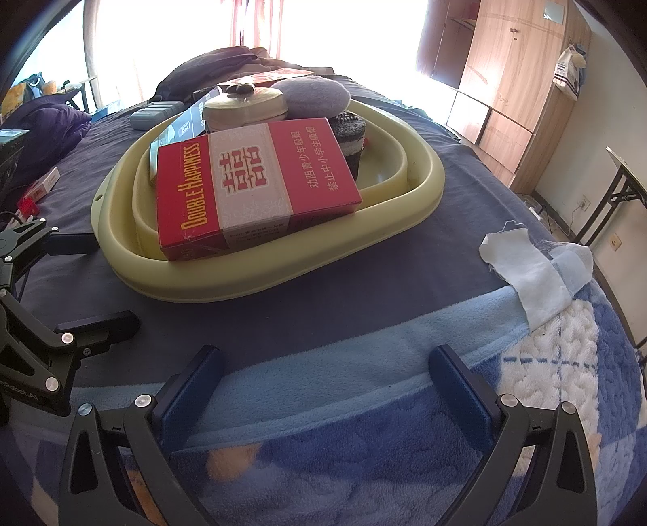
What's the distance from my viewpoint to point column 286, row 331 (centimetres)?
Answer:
approximately 13.3 centimetres
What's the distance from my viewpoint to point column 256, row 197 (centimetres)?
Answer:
approximately 10.3 centimetres
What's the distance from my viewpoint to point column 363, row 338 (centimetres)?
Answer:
approximately 13.2 centimetres
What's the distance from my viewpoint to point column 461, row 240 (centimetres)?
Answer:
approximately 18.3 centimetres
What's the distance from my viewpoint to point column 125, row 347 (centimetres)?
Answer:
approximately 11.3 centimetres
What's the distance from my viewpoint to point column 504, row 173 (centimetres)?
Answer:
approximately 118.5 centimetres
